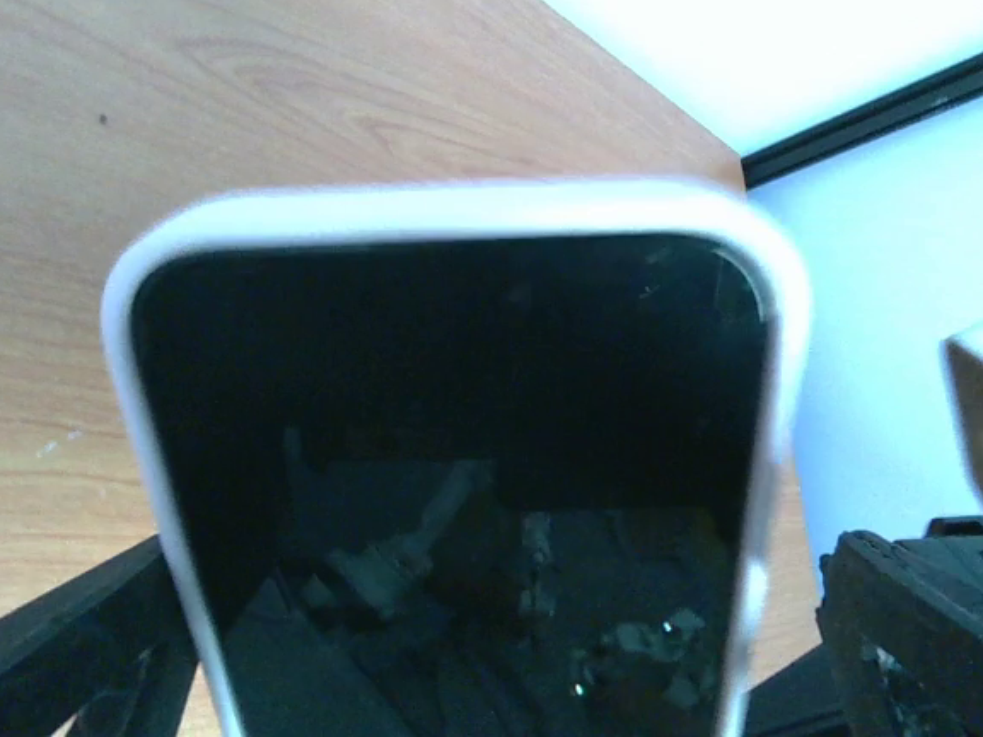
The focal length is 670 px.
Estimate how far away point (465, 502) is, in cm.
8.5
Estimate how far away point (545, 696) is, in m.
0.096
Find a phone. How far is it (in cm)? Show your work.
Position in the image: (461, 430)
Opposite edges: (142, 463), (784, 455)
Size in the image = √((784 - 142)² + (463 - 455)²) = 642 px
Physical size ≈ 7.7 cm
Distance from the camera = focal length × physical size / size in the image = 670 × 7.7 / 642 = 8.0 cm
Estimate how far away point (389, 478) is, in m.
0.084
